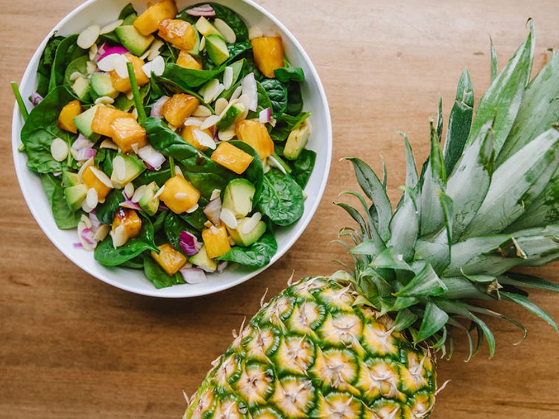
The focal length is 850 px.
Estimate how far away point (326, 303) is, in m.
0.508
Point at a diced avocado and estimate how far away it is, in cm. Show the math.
Position in the image: (133, 39)
Edge pixels: (114, 29), (148, 47)
Size in pixels = sqrt((148 - 114)^2 + (47 - 29)^2) = 38 px
True size ≈ 2.6 cm
Distance from the camera = focal length * true size / size in pixels = 850 * 2.6 / 38 = 58.2 cm
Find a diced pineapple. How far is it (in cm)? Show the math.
Position in the image: (232, 157)
Edge pixels: (214, 151), (250, 165)
Size in pixels = sqrt((250 - 214)^2 + (165 - 151)^2) = 39 px
True size ≈ 2.5 cm
Distance from the camera = focal length * true size / size in pixels = 850 * 2.5 / 39 = 54.5 cm
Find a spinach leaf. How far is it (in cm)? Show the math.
Position in the image: (46, 132)
Edge pixels: (37, 171), (57, 87)
Size in pixels = sqrt((57 - 37)^2 + (171 - 87)^2) = 86 px
True size ≈ 5.8 cm
Distance from the camera = focal length * true size / size in pixels = 850 * 5.8 / 86 = 57.3 cm
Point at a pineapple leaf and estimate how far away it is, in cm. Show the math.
Position in the image: (506, 93)
Edge pixels: (470, 141), (533, 22)
Size in pixels = sqrt((533 - 470)^2 + (141 - 22)^2) = 135 px
True size ≈ 7.4 cm
Distance from the camera = focal length * true size / size in pixels = 850 * 7.4 / 135 = 46.6 cm
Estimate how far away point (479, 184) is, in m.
0.447
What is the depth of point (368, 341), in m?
0.498
